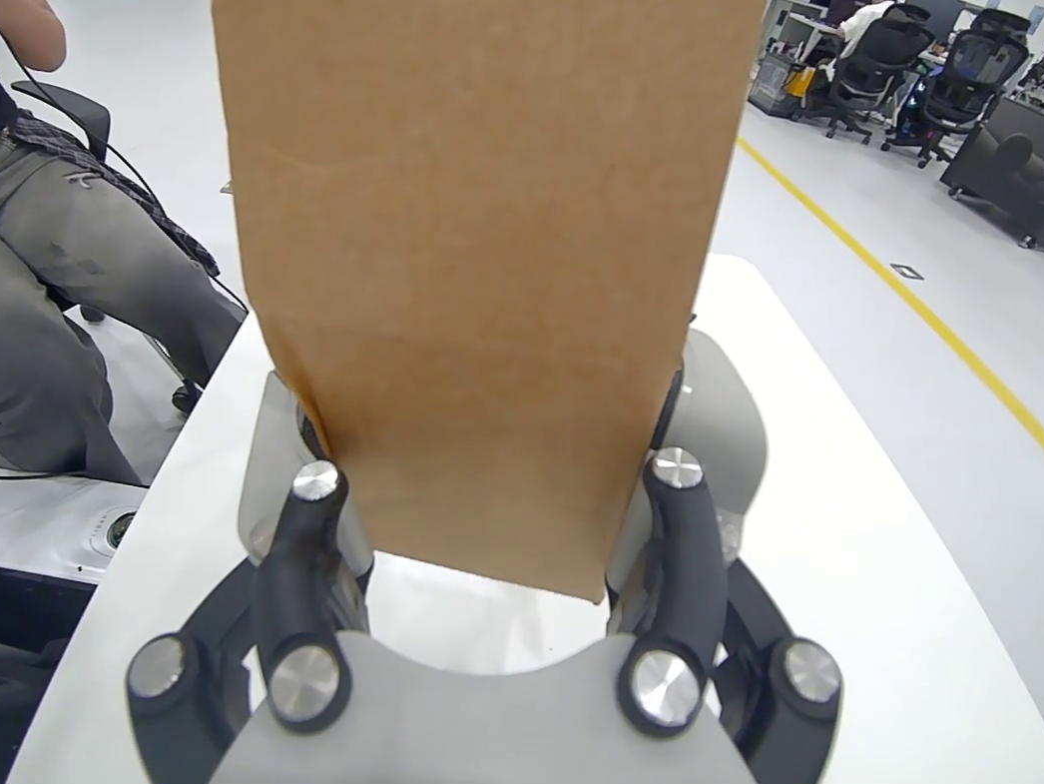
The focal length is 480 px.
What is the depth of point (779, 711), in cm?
6.1
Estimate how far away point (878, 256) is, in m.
2.161
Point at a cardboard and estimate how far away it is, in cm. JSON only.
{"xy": [484, 66], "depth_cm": 6.4}
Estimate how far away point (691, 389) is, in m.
0.088
